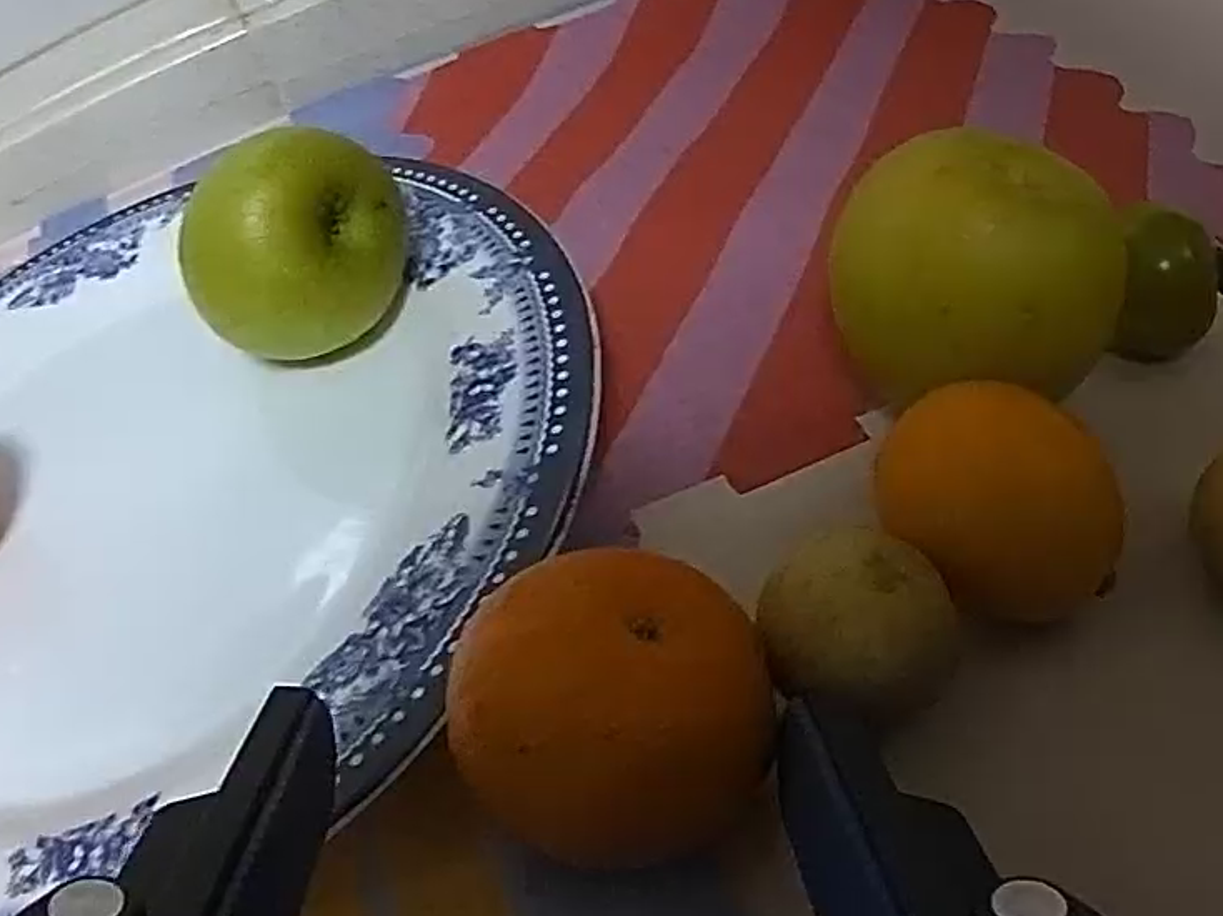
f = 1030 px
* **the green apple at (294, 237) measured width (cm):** 5
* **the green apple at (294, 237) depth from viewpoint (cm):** 19
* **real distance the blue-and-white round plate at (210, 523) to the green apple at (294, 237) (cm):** 6
